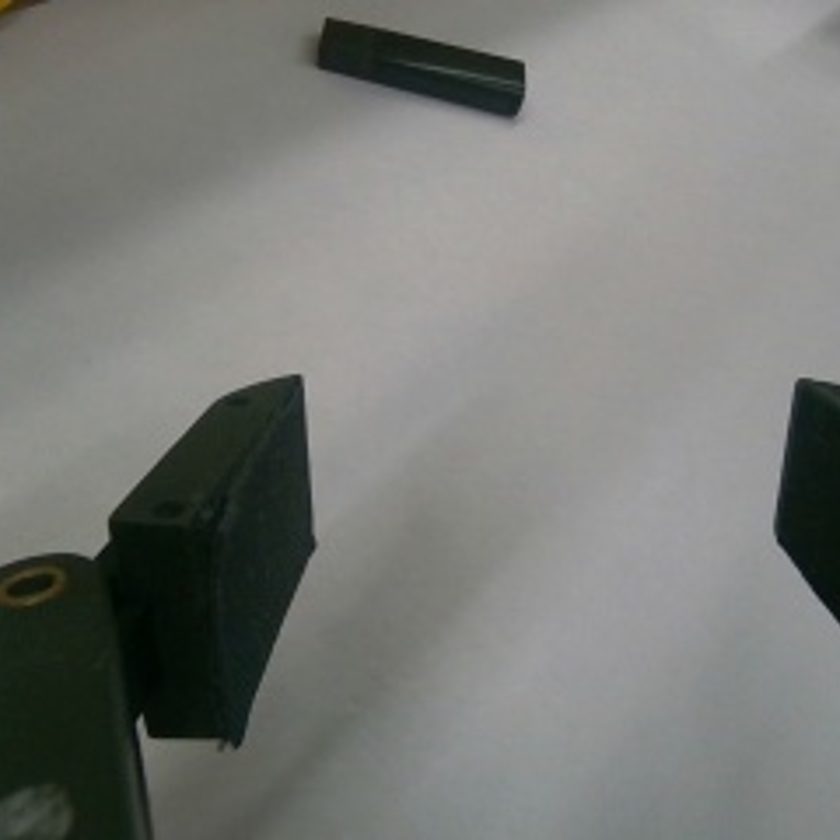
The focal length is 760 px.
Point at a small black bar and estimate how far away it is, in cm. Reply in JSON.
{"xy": [421, 64], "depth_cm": 22.0}
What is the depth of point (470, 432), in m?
0.169
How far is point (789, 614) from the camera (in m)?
0.167
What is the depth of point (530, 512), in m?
0.163
